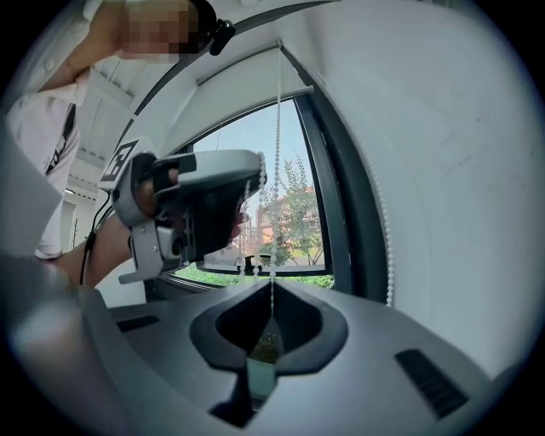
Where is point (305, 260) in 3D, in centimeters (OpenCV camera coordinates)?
(12.0, 16.7, 45.4)

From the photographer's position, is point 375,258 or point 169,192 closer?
point 169,192

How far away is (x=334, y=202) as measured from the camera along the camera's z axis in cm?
23.4

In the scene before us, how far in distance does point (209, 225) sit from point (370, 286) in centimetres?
23.7

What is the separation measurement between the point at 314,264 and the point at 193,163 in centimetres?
46.6

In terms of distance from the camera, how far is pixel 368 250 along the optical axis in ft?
0.544

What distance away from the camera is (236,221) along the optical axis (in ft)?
0.466

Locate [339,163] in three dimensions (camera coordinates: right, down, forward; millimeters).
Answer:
(133, -104, 230)

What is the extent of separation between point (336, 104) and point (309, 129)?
92 mm

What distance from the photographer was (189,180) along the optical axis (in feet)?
0.304

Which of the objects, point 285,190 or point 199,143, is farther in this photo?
point 199,143

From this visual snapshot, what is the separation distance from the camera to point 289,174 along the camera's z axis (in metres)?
0.477

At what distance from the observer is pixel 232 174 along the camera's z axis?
105 mm

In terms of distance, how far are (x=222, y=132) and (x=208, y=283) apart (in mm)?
714

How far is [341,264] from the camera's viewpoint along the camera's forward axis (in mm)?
204

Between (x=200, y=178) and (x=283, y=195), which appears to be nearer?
(x=200, y=178)

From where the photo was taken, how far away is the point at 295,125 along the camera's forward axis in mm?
474

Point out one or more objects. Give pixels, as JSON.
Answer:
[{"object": "roller blind", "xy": [247, 65]}]
